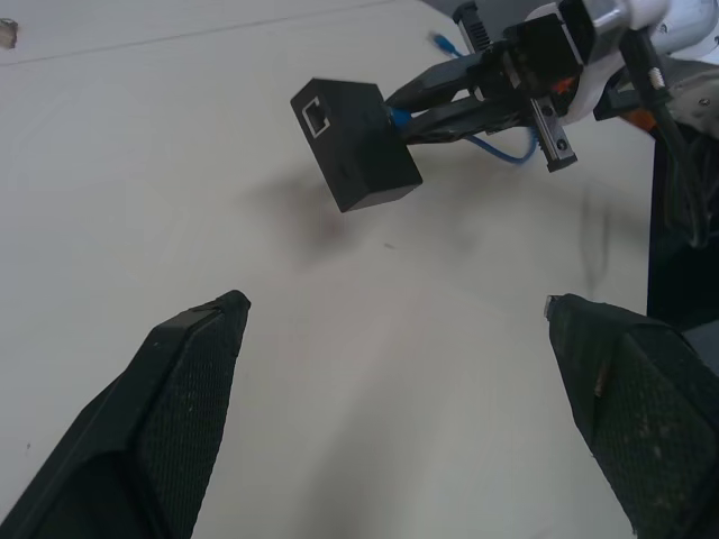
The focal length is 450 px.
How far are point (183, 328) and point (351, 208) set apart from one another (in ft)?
0.424

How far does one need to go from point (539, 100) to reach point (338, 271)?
12.9 centimetres

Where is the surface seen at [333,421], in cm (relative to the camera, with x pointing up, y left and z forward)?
(-5.7, 1.0, 16.8)

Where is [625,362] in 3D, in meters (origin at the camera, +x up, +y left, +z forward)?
(-0.015, -0.043, 0.072)

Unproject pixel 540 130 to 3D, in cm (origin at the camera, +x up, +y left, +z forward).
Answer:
(6.9, -8.9, 21.6)

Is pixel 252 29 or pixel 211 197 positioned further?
pixel 252 29

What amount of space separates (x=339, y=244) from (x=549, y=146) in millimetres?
114

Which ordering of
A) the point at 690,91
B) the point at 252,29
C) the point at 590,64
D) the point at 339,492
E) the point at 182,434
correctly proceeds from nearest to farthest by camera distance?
the point at 182,434 → the point at 339,492 → the point at 590,64 → the point at 690,91 → the point at 252,29

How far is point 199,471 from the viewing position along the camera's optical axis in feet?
0.241

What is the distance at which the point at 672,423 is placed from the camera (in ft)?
0.203

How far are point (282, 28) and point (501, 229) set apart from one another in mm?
255

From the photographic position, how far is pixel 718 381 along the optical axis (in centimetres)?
6.2

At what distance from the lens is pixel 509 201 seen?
1.074 ft

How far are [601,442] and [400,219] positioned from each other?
19.7 cm

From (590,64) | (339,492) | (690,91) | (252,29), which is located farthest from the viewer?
(252,29)

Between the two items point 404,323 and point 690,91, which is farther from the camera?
point 690,91

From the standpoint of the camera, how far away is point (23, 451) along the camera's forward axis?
0.124 metres

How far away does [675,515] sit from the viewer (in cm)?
6.1

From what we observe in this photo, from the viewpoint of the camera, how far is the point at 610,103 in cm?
24.3

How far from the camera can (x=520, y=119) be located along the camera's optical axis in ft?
0.748

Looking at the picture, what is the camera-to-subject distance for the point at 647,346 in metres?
0.069

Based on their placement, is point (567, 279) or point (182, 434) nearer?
point (182, 434)

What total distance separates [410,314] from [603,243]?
208 mm
